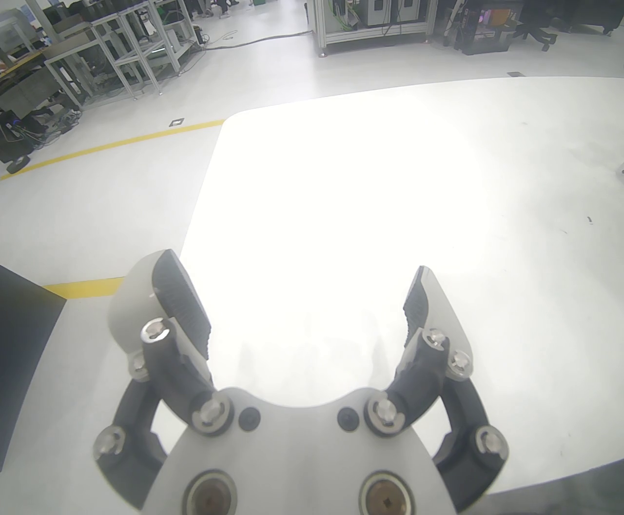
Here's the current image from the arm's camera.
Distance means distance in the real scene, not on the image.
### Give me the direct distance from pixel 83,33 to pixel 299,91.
Estimated: 2.95 m.

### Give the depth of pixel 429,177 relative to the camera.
Roughly 0.32 m.

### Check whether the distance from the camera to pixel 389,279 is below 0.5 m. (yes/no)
yes

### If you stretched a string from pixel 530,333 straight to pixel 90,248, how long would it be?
Just about 2.09 m.

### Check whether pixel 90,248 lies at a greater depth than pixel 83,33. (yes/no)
no

